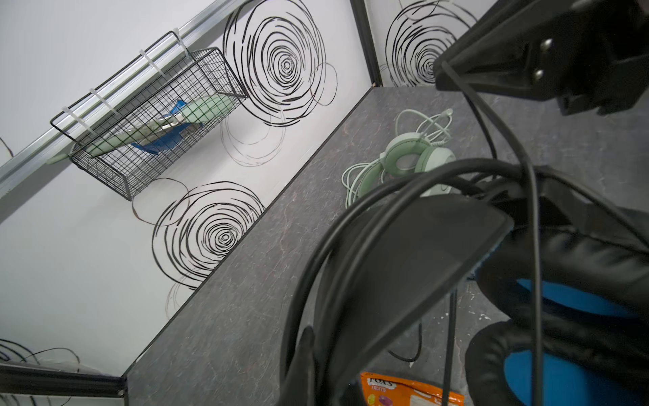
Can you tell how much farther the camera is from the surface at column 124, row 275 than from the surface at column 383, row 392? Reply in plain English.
The surface at column 124, row 275 is farther by 246 mm.
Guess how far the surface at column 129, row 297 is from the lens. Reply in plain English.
It's 578 mm away.
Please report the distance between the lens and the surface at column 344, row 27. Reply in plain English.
Approximately 730 mm.
